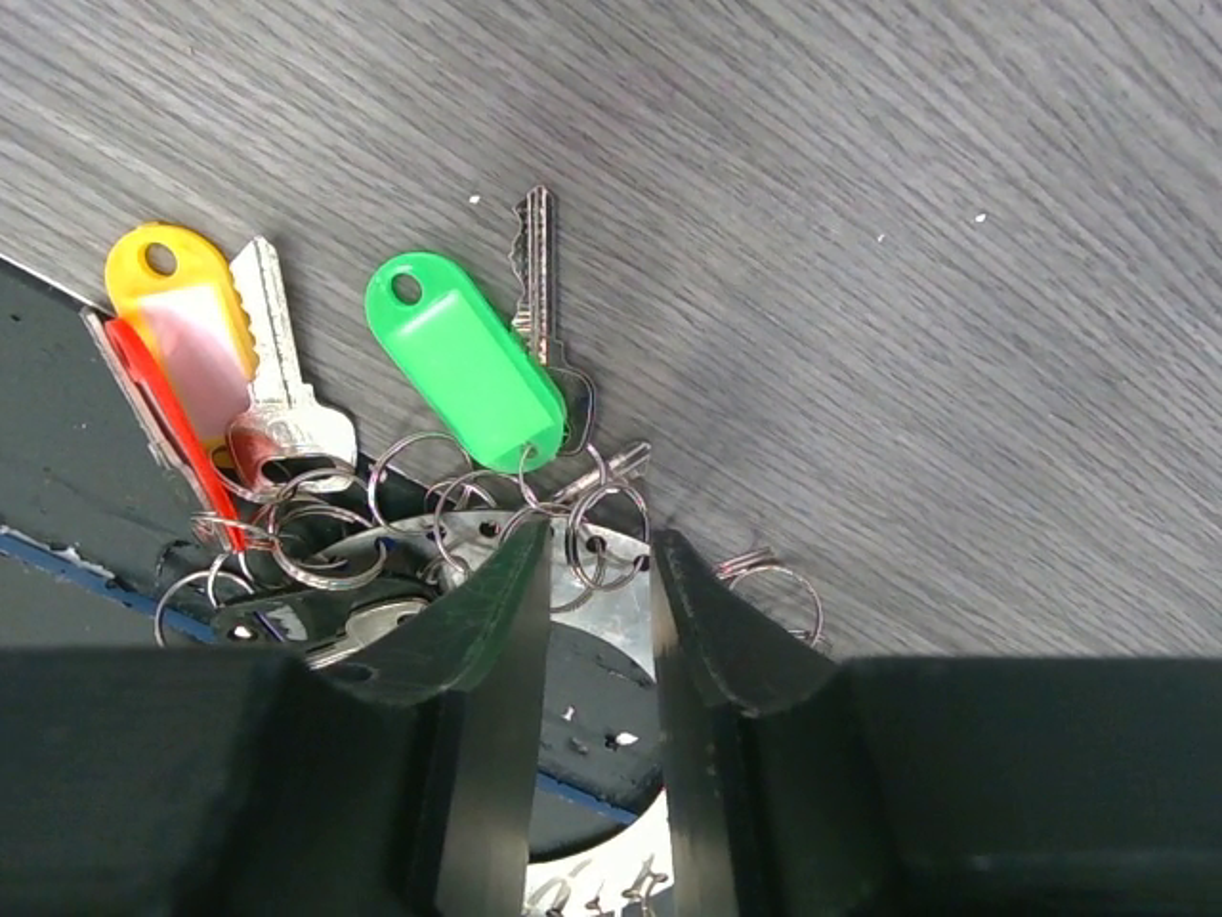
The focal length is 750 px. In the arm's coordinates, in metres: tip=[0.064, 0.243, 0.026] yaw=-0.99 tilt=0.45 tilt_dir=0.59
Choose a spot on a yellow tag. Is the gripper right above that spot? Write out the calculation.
Yellow tag: pixel (176, 308)
Where the gripper would land: (601, 518)
Gap right in the image ≈ -0.079 m
Gap up in the image ≈ 0.046 m
Image right, in the arm's axes = (cos(yaw), sin(yaw)) = (cos(-0.99), sin(-0.99)) = (0.549, -0.836)
Image up, in the arm's axes = (-sin(yaw), cos(yaw)) = (0.836, 0.549)
Move = gap right × image right + gap up × image up = -0.079 × (0.549, -0.836) + 0.046 × (0.836, 0.549) = (-0.005, 0.091) m
Goal = tip + move = (0.064, 0.243) + (-0.005, 0.091) = (0.059, 0.334) m
Length of the move = √((-0.005)² + 0.091²) = 0.091 m
Lined up (within 0.02 m)? 0.091 ≥ 0.02, so no
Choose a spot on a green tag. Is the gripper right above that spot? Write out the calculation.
Green tag: pixel (464, 362)
Where the gripper would land: (601, 518)
Gap right in the image ≈ -0.025 m
Gap up in the image ≈ 0.036 m
Image right, in the arm's axes = (cos(yaw), sin(yaw)) = (cos(-0.99), sin(-0.99)) = (0.549, -0.836)
Image up, in the arm's axes = (-sin(yaw), cos(yaw)) = (0.836, 0.549)
Move = gap right × image right + gap up × image up = -0.025 × (0.549, -0.836) + 0.036 × (0.836, 0.549) = (0.016, 0.041) m
Goal = tip + move = (0.064, 0.243) + (0.016, 0.041) = (0.080, 0.284) m
Length of the move = √(0.016² + 0.041²) = 0.044 m
Lined up (within 0.02 m)? 0.044 ≥ 0.02, so no
